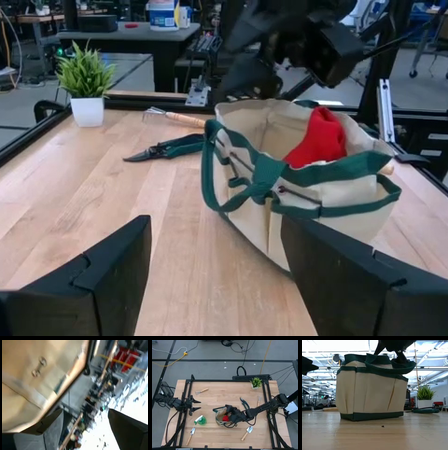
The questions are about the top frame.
| sensor-to-red glove at pixel (319, 135) distance | 31.3 cm. |
| the red glove at pixel (319, 135) sideways correction | Right 12.8 cm. |
